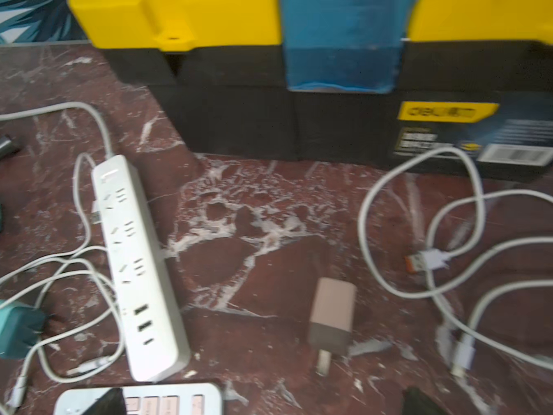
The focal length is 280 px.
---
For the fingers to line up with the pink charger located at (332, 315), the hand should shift five centimetres to the right.
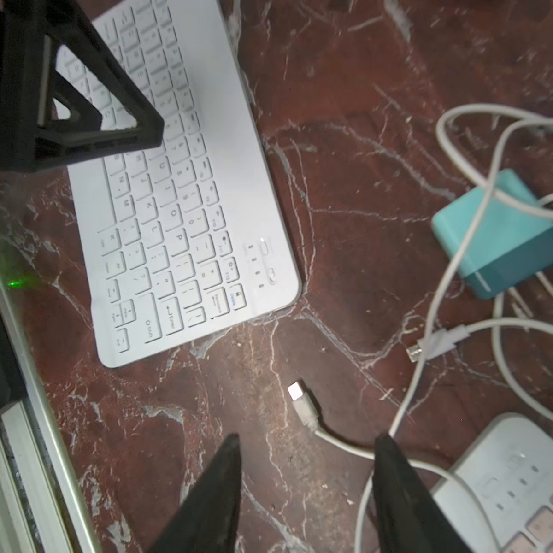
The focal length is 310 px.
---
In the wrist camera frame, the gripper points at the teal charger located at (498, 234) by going up.
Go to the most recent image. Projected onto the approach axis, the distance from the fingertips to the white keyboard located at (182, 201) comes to fourteen centimetres.
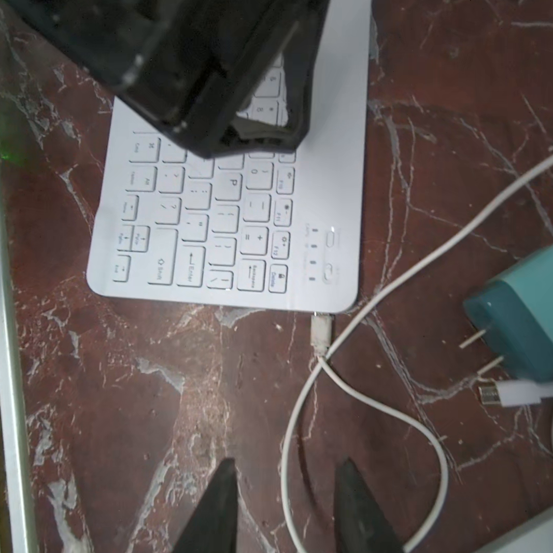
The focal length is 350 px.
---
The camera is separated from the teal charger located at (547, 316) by fourteen centimetres.
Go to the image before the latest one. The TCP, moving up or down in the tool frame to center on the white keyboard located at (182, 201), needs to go three centimetres up.
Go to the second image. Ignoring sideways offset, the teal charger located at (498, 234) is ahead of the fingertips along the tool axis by seven centimetres.
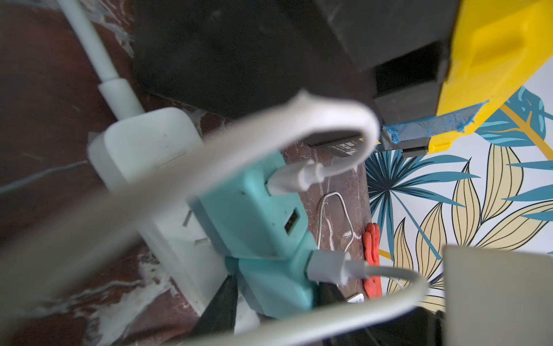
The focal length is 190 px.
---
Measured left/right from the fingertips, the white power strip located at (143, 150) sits six centimetres to the left.
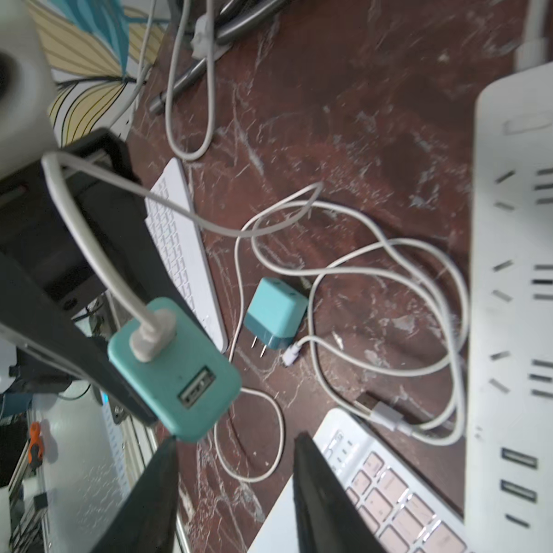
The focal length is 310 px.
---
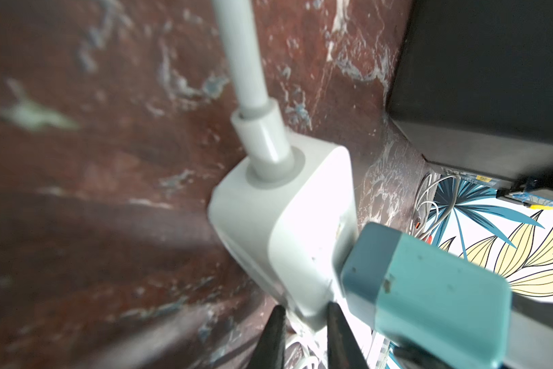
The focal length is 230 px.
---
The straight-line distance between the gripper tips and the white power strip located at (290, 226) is six centimetres.
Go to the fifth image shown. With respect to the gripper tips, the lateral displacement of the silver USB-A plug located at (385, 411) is ten centimetres to the right.
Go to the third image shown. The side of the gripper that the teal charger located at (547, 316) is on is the right.
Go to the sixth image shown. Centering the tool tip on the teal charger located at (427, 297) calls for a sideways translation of four centimetres to the right.
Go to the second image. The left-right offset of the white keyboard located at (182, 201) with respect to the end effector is eight centimetres to the left.
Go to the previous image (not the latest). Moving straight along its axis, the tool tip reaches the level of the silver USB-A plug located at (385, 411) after eight centimetres.
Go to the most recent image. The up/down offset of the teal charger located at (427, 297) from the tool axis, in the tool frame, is three centimetres up.
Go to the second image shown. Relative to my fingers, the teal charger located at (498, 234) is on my right.
